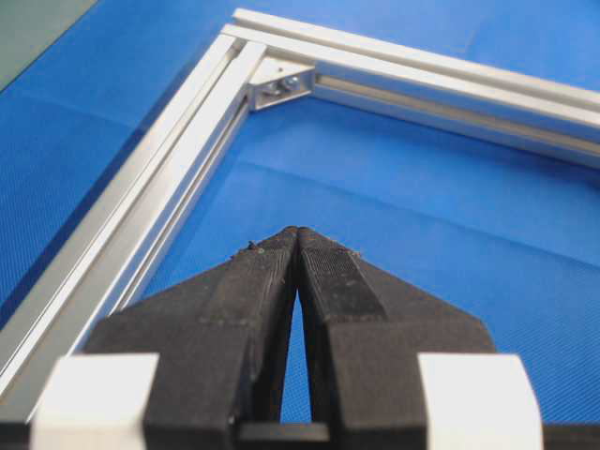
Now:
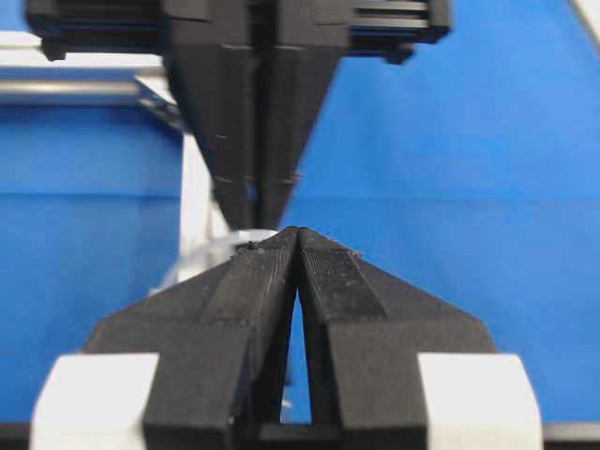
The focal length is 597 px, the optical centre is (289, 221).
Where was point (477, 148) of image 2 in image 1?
out of view
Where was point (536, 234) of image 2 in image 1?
out of view
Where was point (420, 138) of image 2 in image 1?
out of view
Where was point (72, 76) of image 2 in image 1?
[562, 129]
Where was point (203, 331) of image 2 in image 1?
on the gripper
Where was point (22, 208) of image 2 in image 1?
[511, 258]
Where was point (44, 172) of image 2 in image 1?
[527, 224]
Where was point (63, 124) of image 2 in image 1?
[539, 174]
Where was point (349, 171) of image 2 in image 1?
out of view
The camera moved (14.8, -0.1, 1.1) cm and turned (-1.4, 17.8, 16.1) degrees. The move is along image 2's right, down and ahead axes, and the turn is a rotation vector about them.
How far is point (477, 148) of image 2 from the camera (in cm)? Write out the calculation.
Same point in image 1: out of view, so can't triangulate
Estimated depth ~ 36.3 cm
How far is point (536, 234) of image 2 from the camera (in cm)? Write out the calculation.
Same point in image 1: out of view, so can't triangulate
Estimated depth ~ 32.2 cm
